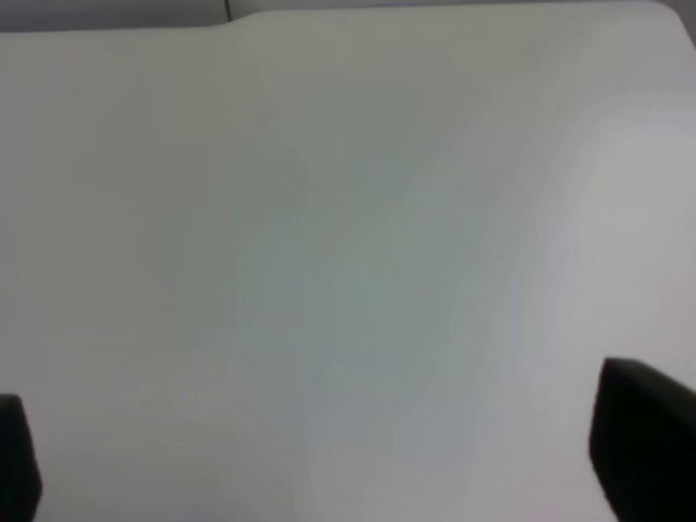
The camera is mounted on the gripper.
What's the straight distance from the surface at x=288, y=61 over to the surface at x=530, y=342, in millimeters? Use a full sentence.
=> The real-world distance between the surface at x=288, y=61 and the surface at x=530, y=342 is approximately 323 mm.
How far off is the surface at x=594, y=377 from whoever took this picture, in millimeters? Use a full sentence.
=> From the viewpoint of this photo, the surface at x=594, y=377 is 411 mm away.
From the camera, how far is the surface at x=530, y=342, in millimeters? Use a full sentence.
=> Measured from the camera, the surface at x=530, y=342 is 428 mm away.
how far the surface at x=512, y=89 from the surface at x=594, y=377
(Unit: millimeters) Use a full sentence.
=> The estimated distance from the surface at x=594, y=377 to the surface at x=512, y=89 is 265 mm.
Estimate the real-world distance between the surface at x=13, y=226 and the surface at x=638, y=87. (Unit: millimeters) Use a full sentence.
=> Taking depth into account, the surface at x=13, y=226 and the surface at x=638, y=87 are 502 mm apart.
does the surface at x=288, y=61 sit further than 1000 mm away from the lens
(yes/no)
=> No
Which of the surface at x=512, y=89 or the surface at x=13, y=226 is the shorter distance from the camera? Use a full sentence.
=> Of the surface at x=512, y=89 and the surface at x=13, y=226, the shallower in depth is the surface at x=13, y=226.
